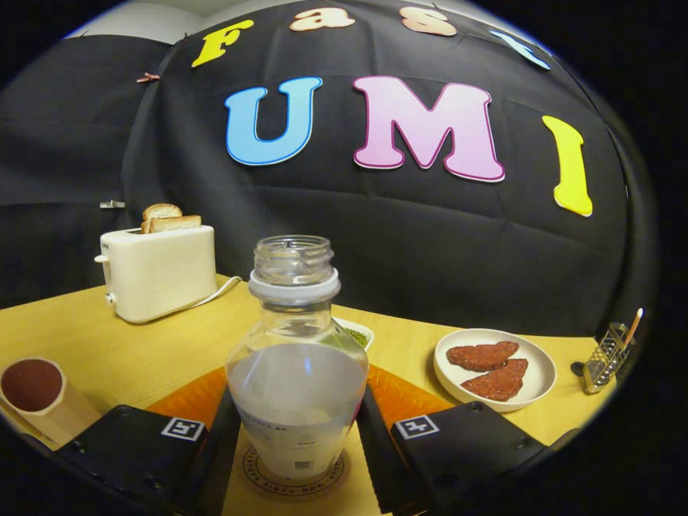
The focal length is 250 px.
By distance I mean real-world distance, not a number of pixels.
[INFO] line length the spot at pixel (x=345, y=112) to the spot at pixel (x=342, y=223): 12.7 in
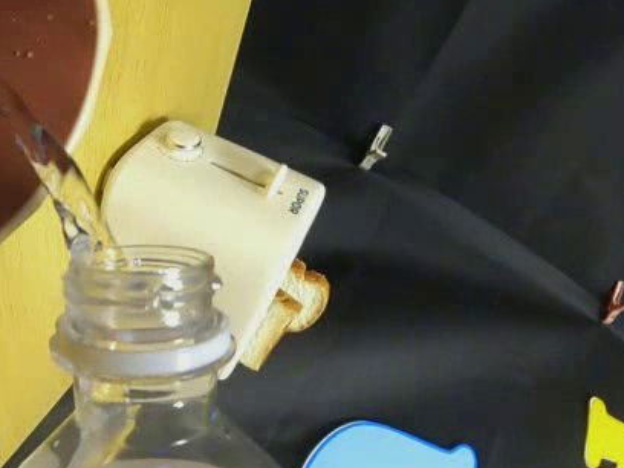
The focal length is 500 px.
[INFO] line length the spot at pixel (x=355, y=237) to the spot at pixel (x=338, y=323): 8.8 in
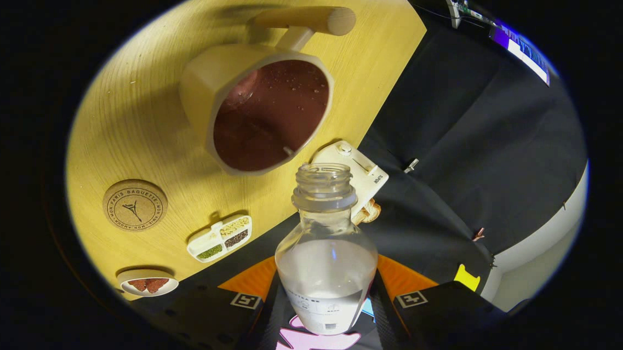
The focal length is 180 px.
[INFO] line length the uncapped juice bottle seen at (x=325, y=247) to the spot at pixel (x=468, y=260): 48.4 in
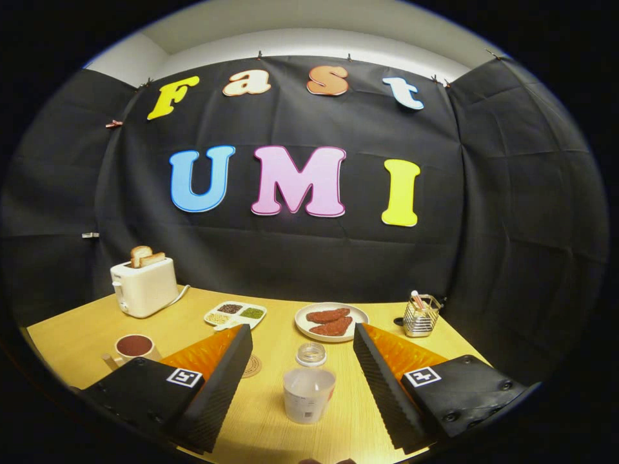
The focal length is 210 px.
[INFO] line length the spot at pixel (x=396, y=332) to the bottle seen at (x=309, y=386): 15.3 in
